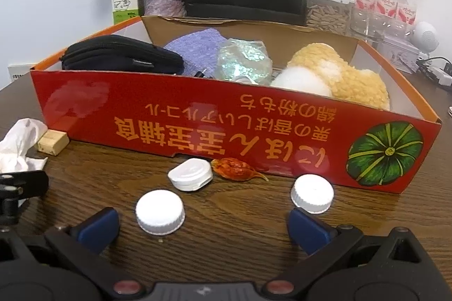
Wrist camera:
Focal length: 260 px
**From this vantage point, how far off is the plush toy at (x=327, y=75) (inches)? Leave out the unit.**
7.4

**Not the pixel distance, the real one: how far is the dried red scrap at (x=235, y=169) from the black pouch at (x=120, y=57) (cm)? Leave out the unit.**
13.0

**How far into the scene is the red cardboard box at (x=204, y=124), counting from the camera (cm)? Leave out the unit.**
17.3

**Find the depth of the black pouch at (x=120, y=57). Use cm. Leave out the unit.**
20.0

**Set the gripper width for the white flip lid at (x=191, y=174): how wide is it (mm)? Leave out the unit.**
29

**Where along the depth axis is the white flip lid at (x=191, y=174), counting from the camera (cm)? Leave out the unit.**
17.3

